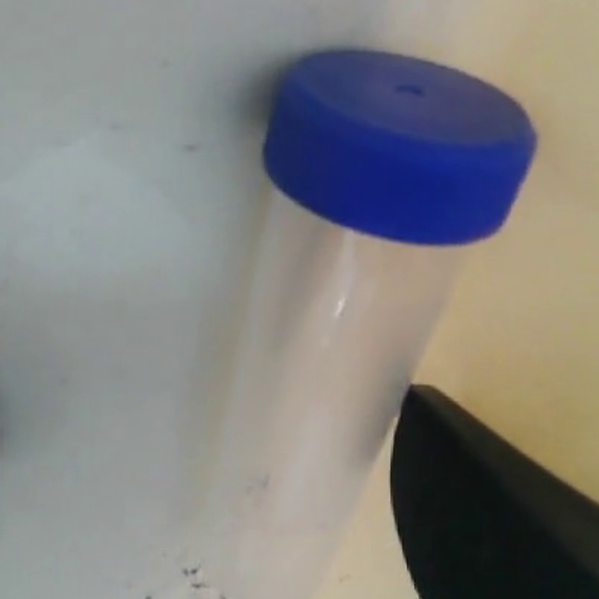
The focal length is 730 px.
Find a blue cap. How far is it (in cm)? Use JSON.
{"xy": [400, 142], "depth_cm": 8.4}
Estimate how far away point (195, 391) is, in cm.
12.1
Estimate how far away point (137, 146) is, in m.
0.094
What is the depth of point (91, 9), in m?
0.083
